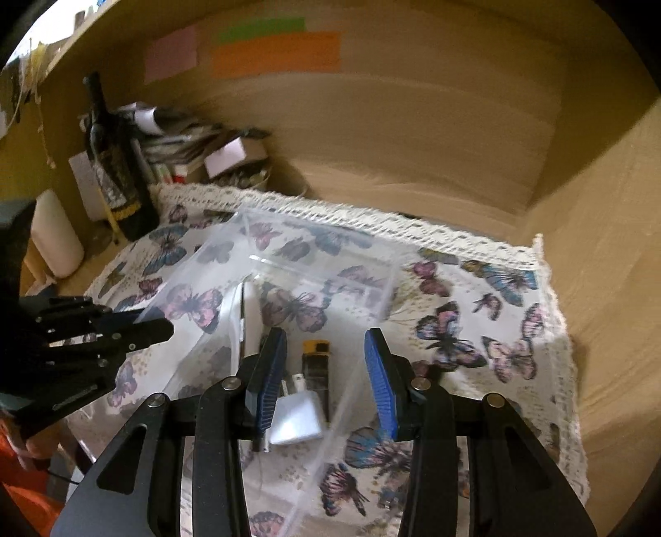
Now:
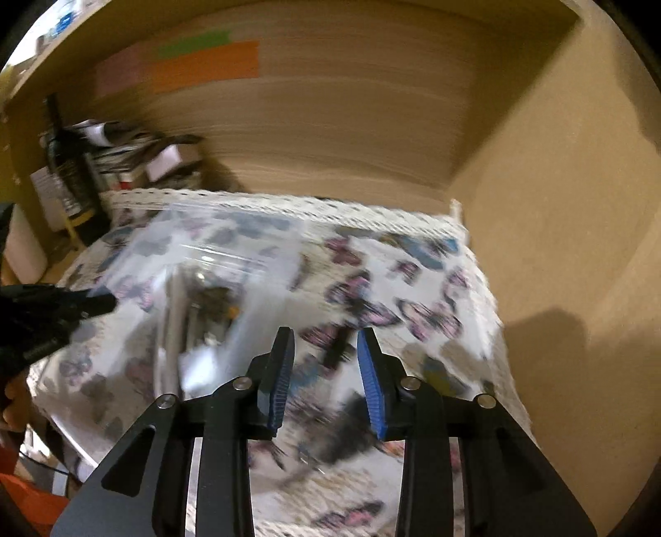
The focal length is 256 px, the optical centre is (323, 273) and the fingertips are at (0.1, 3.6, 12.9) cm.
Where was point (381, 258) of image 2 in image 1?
[466, 289]
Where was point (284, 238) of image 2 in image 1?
[366, 258]
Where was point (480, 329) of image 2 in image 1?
[553, 372]
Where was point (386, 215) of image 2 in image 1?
[467, 240]
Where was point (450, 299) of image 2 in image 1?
[527, 338]
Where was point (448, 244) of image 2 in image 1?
[527, 277]
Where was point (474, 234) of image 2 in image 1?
[556, 272]
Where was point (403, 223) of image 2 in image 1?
[484, 250]
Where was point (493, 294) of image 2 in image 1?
[569, 336]
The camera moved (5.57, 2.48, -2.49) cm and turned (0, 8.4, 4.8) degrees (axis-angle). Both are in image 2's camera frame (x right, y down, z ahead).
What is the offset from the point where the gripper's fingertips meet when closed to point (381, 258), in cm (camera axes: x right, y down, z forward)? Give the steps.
In image 1: (466, 289)
Lens distortion: too large to triangulate
Depth by eye ≈ 31.1 cm
Right of the camera ≈ 7.2 cm
Down from the camera ≈ -1.9 cm
Offset = (right, down, depth) − fingertips = (7.2, -1.9, 31.1) − (0.1, 3.6, 12.9) = (7.1, -5.5, 18.2) cm
Between the fingers? no
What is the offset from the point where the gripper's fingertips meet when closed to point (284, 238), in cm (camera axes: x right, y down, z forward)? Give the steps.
In image 1: (366, 258)
Lens distortion: small
With the camera's turn undone = (366, 258) rotated by (0, -8.4, -4.8) degrees = (327, 256)
Parallax in x = 327 − 284 = 43 px
Pixels from centre = 327 − 323 = 4 px
Depth = (focal length × move right − pixels from centre × move ahead) ÷ parallax = (256 × 5.57 − 4 × (-2.49)) ÷ 43 = (1425.92 − (-9.96)) ÷ 43 = 1435.88 ÷ 43 = 33.4 cm
Right of the camera ≈ -5.2 cm
Down from the camera ≈ -4.7 cm
Offset = (right, down, depth) − fingertips = (-5.2, -4.7, 33.4) − (0.1, 3.6, 12.9) = (-5.3, -8.3, 20.5) cm
Between the fingers? no
